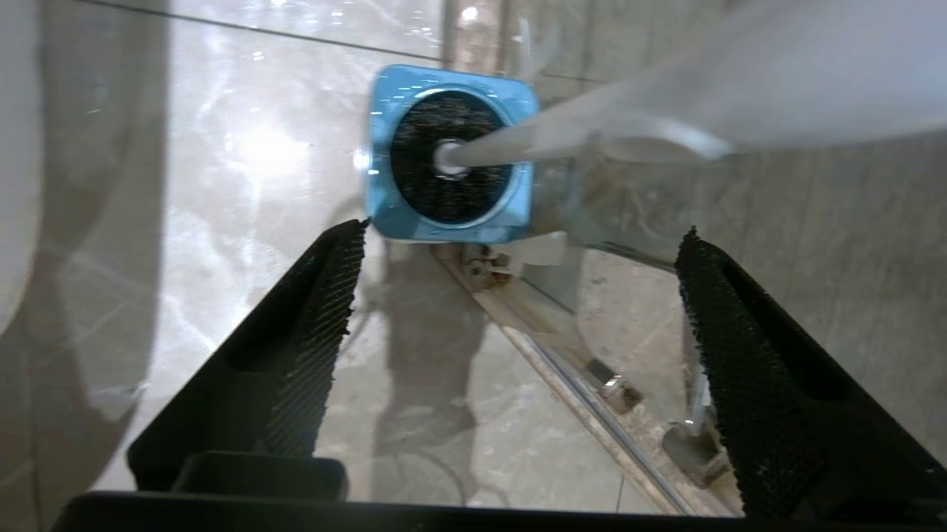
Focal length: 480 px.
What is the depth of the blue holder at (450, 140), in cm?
28.1
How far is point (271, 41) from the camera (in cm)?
39.4
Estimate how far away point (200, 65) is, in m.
0.39
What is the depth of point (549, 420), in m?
0.54
